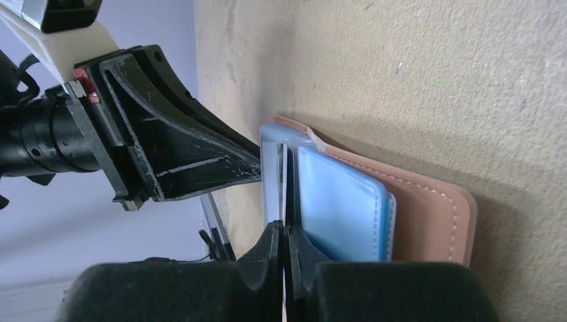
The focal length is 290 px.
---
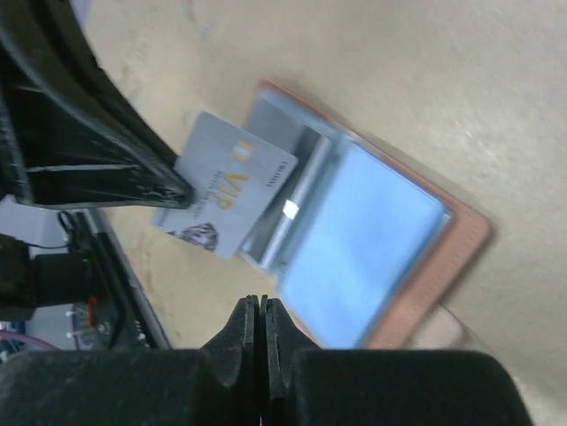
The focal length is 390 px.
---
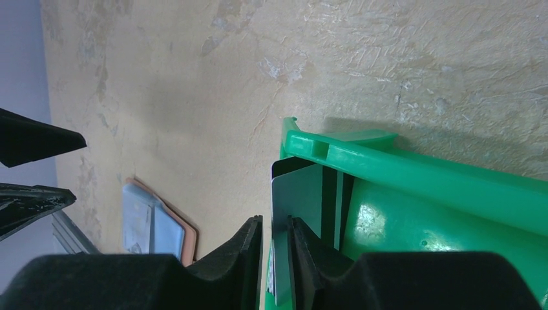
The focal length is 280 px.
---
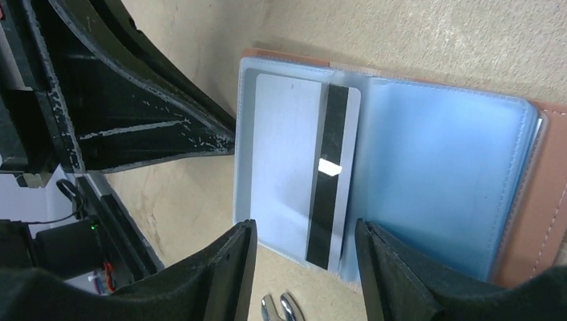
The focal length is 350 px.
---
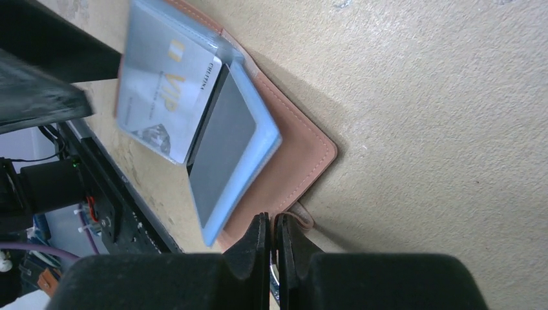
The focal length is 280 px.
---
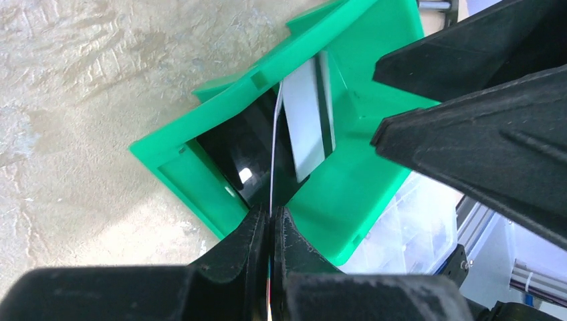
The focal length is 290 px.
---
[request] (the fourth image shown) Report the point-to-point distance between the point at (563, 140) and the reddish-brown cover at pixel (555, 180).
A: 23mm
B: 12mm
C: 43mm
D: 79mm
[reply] B
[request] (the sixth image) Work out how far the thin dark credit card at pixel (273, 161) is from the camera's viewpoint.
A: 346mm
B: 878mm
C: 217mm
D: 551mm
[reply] C
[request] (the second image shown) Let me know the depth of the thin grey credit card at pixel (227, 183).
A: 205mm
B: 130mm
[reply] A
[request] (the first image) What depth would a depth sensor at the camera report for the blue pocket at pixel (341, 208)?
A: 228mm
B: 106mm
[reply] B
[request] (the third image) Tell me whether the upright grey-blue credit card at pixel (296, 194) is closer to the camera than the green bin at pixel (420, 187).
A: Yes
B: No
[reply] B
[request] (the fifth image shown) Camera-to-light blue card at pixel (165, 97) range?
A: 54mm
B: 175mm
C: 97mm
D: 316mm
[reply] B
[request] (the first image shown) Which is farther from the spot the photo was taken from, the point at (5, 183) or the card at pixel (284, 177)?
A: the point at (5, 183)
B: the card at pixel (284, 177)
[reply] A
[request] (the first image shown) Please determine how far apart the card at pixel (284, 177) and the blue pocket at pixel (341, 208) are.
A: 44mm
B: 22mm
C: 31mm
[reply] A
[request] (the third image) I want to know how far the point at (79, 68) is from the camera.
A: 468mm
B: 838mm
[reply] A
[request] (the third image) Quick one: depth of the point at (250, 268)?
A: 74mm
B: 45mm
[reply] A
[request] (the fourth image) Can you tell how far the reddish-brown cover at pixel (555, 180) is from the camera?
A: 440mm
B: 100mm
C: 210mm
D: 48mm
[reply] B
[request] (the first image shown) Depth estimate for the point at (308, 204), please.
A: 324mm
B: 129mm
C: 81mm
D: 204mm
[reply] B
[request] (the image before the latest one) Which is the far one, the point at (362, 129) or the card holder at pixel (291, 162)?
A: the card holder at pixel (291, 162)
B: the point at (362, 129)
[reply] A
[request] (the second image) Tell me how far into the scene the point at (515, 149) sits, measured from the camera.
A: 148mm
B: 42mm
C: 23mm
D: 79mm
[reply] A
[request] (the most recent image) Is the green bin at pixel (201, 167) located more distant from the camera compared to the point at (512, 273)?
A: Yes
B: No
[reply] B
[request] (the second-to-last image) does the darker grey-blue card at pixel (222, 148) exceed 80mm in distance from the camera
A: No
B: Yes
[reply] B
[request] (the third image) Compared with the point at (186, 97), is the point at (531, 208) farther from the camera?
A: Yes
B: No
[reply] B
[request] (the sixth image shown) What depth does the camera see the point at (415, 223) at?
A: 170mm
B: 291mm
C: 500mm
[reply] B
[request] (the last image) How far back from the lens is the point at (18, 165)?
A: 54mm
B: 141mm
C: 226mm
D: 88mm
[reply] B
